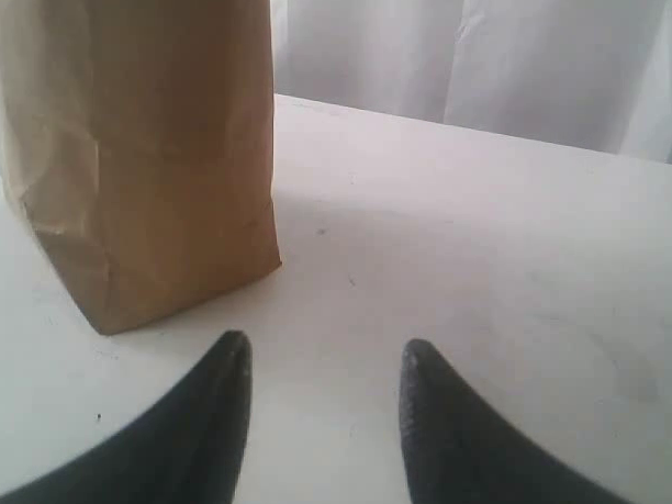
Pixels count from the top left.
**Question:** Quick one: depth of the spot at pixel x=342, y=68? Measure in mm. Digits only.
**Answer:** 773

**Question:** Quick one: depth of the spot at pixel x=133, y=101? Measure in mm. Digits only.
**Answer:** 271

**Question:** Quick one: depth of the spot at pixel x=90, y=161? Measure in mm. Digits only.
**Answer:** 291

**Question:** Quick one: depth of the spot at pixel x=415, y=142? Measure in mm. Digits only.
**Answer:** 645

